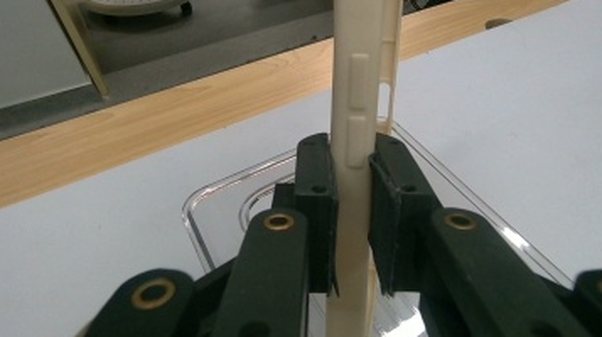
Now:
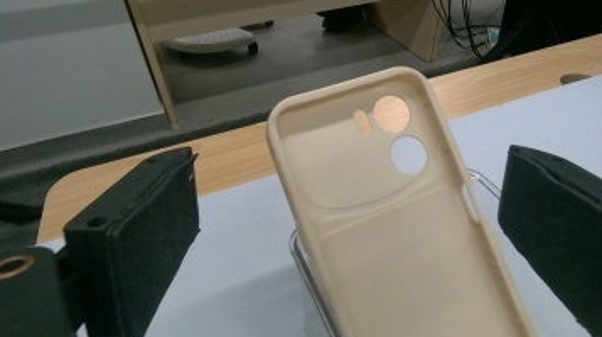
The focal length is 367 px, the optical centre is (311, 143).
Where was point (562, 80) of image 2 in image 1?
[486, 25]
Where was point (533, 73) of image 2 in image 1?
[460, 20]
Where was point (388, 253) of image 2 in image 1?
hidden
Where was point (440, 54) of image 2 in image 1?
hidden
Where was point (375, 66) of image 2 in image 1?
[316, 23]
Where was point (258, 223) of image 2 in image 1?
[175, 193]
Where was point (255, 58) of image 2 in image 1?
[189, 19]
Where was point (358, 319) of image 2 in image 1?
hidden
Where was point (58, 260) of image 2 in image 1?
on the gripper
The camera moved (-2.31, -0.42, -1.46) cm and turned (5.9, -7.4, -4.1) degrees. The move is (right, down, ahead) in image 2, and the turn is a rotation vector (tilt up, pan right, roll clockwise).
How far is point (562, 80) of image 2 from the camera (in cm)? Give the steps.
Same point in image 1: (486, 25)
Lens distortion: small
With the camera's turn undone = (486, 25) rotated by (-5.9, 7.4, 4.1) degrees = (550, 73)
Disparity in x = 550 − 562 = -12 px
Pixels from centre = 550 − 311 = 239 px
Depth = (focal length × move right − pixels from centre × move ahead) ÷ disparity = (367 × (-2.31) − 239 × (-1.46)) ÷ (-12) = (-847.77 − (-348.94)) ÷ (-12) = -498.83 ÷ (-12) = 41.6 cm
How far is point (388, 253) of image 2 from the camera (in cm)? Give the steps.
Same point in image 1: hidden, so can't triangulate
Estimated depth ≈ 15.9 cm
